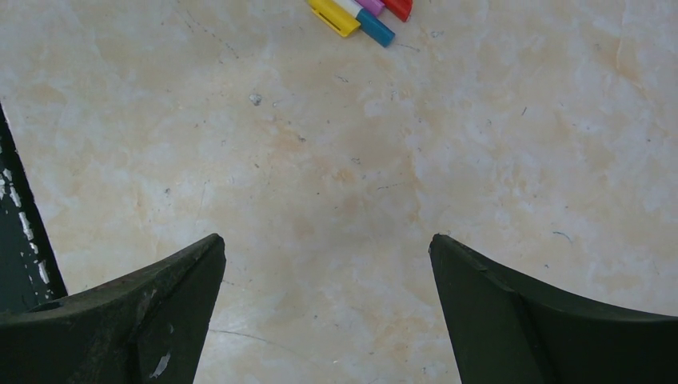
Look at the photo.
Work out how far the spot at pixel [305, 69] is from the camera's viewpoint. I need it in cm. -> Roughly 25.2 centimeters from the viewpoint.
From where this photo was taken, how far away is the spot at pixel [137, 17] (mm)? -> Around 241 millimeters.
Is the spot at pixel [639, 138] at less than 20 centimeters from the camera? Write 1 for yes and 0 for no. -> 0
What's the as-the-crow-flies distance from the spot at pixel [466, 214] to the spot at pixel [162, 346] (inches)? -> 8.9 inches
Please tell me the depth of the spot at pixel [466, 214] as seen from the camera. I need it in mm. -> 264 millimeters or so.
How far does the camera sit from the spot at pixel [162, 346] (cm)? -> About 9.4 centimeters from the camera.
